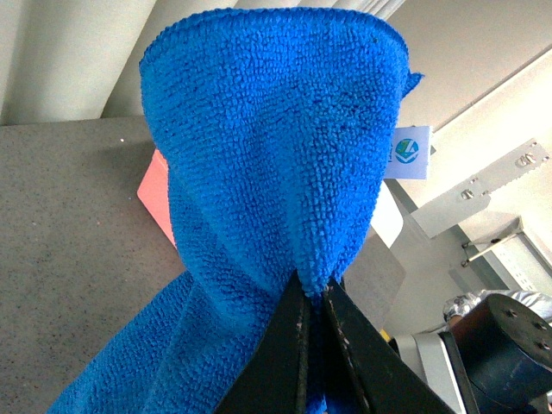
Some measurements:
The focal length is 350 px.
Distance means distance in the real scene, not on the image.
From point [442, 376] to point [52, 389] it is 366 millimetres.
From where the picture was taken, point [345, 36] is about 104 millimetres away.
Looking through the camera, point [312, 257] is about 87 millimetres away.
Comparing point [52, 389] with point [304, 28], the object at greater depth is point [52, 389].
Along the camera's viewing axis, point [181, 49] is 102 millimetres out.
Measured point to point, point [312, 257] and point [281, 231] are 14 millimetres apart.
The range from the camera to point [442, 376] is 201 millimetres.
